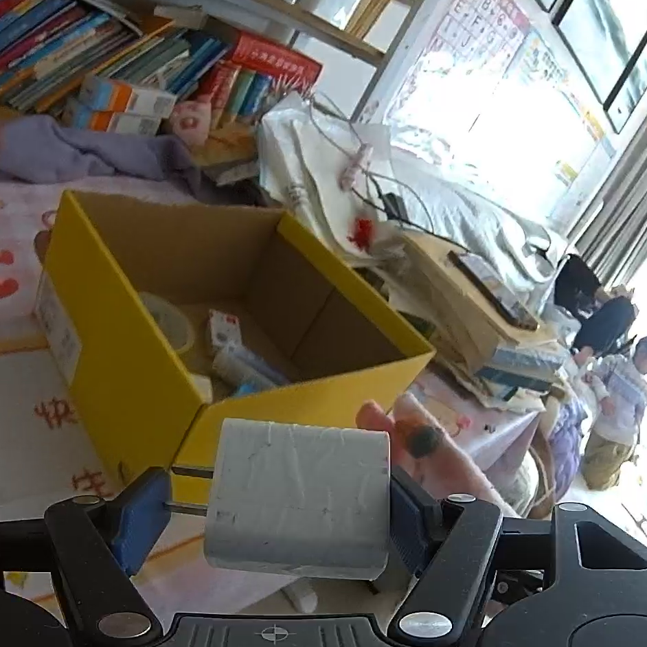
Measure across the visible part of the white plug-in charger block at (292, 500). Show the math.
Actual size ≈ 4.6 cm
Opposite edges: (209, 494), (390, 509)
Size in pixels = sqrt((390 - 209)^2 + (509 - 494)^2) = 182 px
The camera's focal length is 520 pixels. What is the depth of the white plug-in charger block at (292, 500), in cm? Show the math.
Distance from the camera = focal length * actual size / size in pixels = 520 * 4.6 / 182 = 13.1 cm
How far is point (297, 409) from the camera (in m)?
0.302
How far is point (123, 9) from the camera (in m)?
0.629
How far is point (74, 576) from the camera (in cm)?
6.9
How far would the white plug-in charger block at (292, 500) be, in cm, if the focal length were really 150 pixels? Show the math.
Distance from the camera = focal length * actual size / size in pixels = 150 * 4.6 / 182 = 3.8 cm
